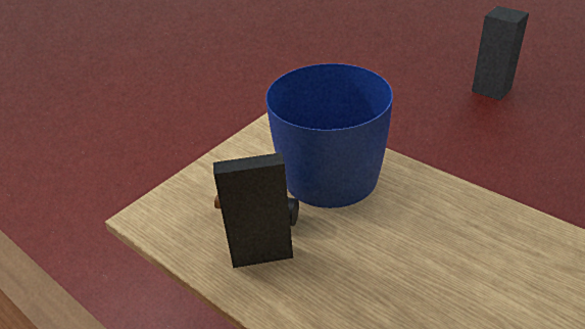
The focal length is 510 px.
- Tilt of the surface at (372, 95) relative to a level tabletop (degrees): 87
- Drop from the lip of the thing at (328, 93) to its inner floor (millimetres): 207
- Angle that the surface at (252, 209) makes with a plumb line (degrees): 0
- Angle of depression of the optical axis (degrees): 39
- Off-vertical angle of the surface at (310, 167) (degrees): 5
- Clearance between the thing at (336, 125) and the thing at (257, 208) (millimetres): 97
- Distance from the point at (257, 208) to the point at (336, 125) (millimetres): 394
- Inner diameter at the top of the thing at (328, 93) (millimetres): 246
